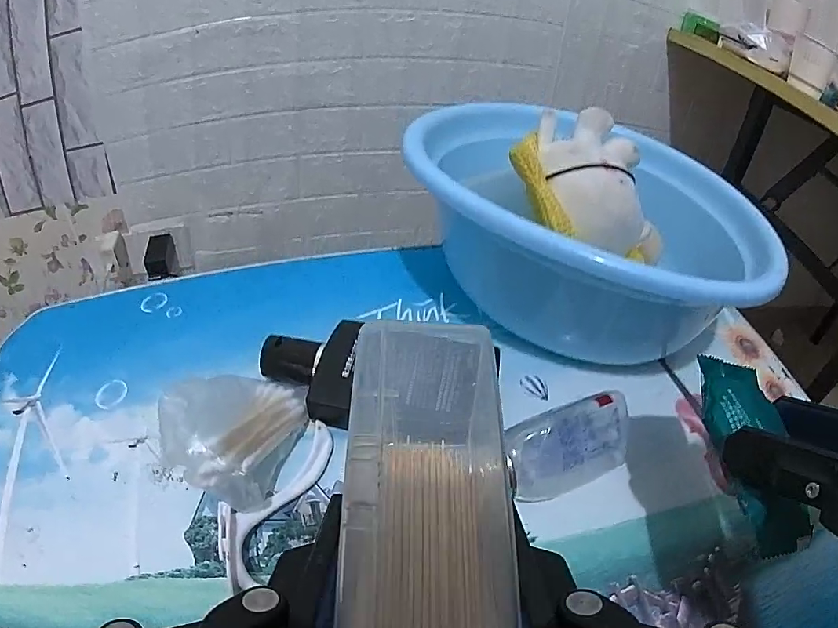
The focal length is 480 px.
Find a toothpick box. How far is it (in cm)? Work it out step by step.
Location: (428, 518)
Endpoints: (341, 522), (514, 522)
Size in the image = 514 - 341 = 173 px
Real size ~ 3.2 cm
Depth = focal length * real size / size in the image = 480 * 3.2 / 173 = 8.9 cm
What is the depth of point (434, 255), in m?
0.34
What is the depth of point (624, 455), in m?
0.23
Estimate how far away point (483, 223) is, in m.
0.20
